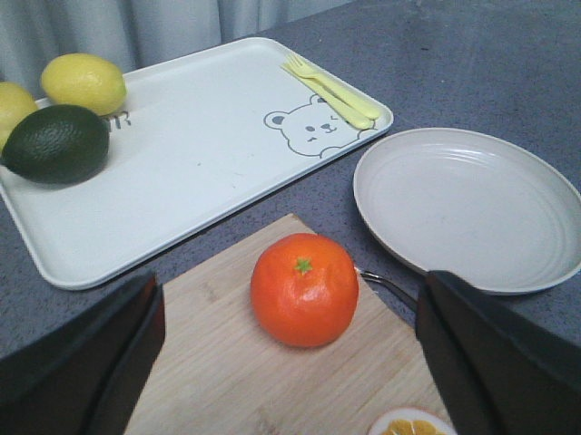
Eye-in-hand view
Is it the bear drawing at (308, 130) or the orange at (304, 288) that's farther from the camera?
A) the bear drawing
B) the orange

A

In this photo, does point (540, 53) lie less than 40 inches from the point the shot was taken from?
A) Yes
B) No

A

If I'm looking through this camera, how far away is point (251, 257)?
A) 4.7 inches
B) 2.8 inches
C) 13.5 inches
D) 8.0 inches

C

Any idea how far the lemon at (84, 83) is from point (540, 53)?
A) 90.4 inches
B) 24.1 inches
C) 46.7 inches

B

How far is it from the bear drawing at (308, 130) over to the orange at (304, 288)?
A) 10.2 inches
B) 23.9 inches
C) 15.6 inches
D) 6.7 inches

A

